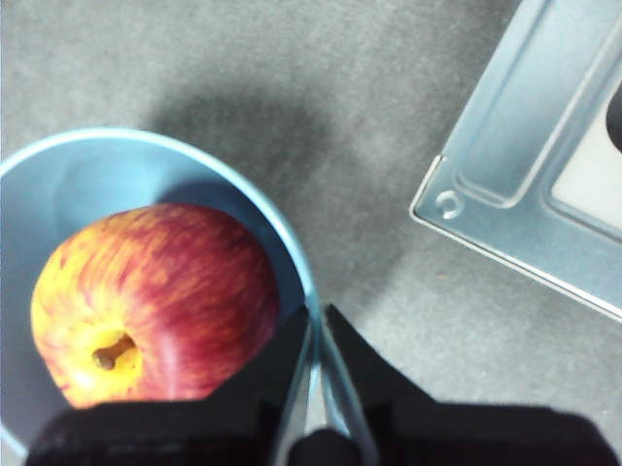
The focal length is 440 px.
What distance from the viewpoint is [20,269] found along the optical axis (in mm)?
152

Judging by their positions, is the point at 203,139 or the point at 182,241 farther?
the point at 203,139

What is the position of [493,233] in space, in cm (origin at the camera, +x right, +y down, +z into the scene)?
(5.1, 0.1, 12.8)

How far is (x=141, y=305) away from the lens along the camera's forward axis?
0.397ft

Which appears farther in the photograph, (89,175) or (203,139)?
(203,139)

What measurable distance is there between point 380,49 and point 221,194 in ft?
0.255

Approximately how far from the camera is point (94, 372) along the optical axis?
13.3cm

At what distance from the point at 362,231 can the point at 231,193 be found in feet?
0.177

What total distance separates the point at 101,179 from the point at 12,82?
7.8cm

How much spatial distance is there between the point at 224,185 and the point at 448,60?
0.090 metres

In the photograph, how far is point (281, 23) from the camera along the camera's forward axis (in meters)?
0.163

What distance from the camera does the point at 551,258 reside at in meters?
0.128

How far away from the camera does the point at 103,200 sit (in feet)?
0.527

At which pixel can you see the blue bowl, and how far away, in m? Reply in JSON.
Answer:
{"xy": [98, 146], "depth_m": 0.137}

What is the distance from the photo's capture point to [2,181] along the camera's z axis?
13.3cm

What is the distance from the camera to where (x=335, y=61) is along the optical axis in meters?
0.162

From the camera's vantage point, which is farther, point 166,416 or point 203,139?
point 203,139

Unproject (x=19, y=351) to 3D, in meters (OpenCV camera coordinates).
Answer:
(-0.104, 0.042, 0.152)
